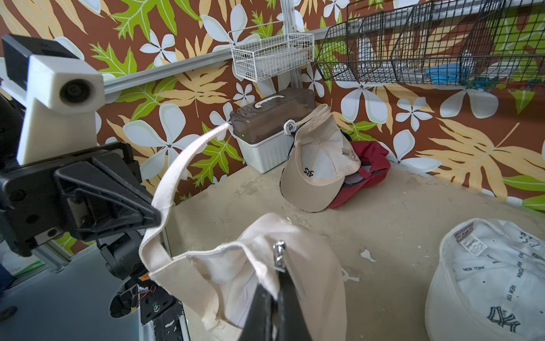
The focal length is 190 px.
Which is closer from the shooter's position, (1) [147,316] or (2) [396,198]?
(1) [147,316]

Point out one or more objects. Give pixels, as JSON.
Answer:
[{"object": "buckle", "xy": [279, 253]}]

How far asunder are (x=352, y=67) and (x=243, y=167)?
22.57 inches

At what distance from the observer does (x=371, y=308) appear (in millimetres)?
347

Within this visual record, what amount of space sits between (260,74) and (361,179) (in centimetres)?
43.1

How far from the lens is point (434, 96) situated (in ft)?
1.659

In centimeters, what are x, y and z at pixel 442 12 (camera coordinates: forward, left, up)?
(40.3, -36.4, 31.1)

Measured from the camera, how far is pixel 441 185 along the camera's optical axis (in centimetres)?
52.9

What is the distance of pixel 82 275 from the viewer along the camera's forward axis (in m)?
0.550

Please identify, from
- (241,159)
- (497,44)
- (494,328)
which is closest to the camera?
(494,328)

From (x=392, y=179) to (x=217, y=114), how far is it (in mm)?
649

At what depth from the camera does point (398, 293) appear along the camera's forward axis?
13.96 inches

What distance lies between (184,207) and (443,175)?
85.1cm

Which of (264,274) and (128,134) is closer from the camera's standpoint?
(264,274)

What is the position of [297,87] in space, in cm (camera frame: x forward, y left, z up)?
(87.3, -11.9, 35.0)

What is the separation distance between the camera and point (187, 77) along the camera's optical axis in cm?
64.3

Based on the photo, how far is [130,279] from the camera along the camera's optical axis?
47.9 centimetres

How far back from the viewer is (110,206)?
17.4cm
